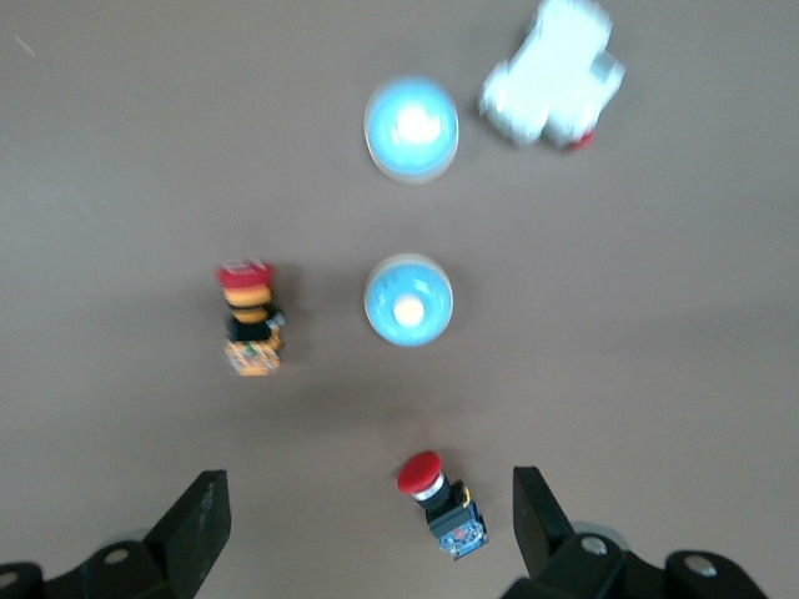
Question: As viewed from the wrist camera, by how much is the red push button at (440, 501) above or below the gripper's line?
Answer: Down by 111 mm

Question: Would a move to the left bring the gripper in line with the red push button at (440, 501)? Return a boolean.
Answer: False

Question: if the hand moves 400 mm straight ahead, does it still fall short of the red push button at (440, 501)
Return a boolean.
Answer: False

